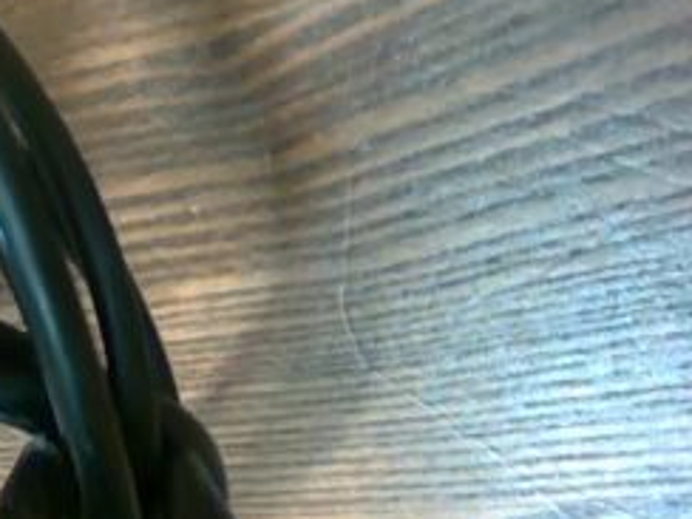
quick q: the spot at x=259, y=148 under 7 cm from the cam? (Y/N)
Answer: N
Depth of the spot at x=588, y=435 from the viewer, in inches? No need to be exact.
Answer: 6 in
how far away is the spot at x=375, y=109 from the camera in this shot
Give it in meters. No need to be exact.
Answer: 0.13 m
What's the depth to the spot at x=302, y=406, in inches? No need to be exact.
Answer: 7 in
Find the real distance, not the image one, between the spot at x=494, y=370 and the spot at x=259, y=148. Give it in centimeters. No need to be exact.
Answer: 5 cm
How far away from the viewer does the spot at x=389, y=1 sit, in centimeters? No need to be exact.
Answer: 13 cm
